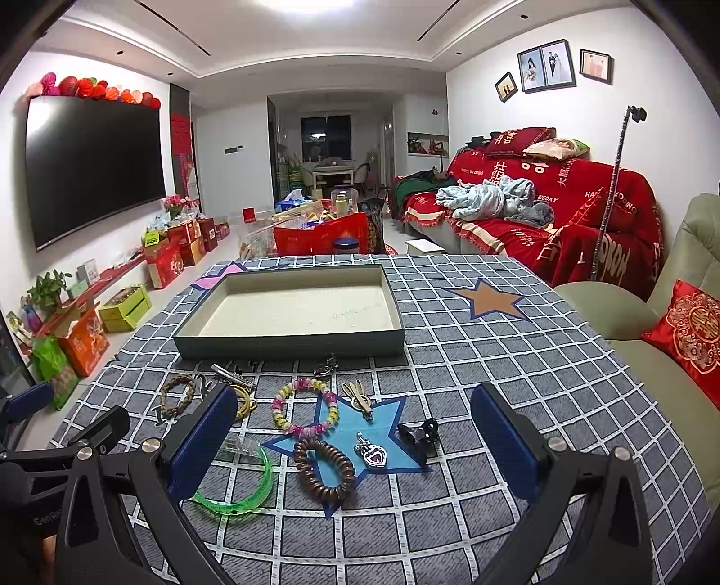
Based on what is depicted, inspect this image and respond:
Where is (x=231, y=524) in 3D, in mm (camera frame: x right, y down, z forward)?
(-90, 160, 143)

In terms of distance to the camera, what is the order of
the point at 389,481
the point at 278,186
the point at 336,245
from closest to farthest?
the point at 389,481 → the point at 336,245 → the point at 278,186

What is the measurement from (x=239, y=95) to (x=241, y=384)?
17.412 ft

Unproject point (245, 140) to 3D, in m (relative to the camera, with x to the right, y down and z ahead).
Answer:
(-1.886, -2.968, 3.994)

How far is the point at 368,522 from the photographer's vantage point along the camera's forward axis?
15.2cm

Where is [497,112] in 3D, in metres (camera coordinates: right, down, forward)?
(1.475, -1.985, 2.007)

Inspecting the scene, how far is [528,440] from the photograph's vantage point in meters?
0.064

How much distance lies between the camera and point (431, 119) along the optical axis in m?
3.942

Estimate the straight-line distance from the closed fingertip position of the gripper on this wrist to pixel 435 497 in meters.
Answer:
0.127

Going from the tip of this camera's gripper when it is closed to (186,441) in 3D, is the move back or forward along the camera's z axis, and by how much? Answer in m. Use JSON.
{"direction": "back", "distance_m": 0.062}

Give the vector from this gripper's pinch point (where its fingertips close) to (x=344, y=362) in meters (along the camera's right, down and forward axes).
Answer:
(-0.011, 0.026, 0.184)

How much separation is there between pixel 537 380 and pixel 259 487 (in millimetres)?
301

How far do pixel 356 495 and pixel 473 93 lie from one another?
12.034 feet

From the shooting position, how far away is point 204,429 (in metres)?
0.079

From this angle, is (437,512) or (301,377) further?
(301,377)

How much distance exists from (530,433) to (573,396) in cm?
25.8

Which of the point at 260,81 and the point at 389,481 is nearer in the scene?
the point at 389,481

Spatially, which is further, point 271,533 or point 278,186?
point 278,186

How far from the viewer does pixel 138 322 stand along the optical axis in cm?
147.9

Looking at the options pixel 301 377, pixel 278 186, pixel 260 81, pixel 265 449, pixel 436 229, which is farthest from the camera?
pixel 278 186

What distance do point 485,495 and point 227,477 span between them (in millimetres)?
207

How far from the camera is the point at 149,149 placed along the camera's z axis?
1.940 meters

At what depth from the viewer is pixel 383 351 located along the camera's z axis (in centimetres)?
31.5

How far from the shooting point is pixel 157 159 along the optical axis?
212.3 centimetres

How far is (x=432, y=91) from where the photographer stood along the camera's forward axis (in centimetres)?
361.2

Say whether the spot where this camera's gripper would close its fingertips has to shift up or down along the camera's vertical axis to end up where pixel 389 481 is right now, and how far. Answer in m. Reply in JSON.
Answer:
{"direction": "down", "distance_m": 0.098}

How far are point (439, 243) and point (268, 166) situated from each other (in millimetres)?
3704
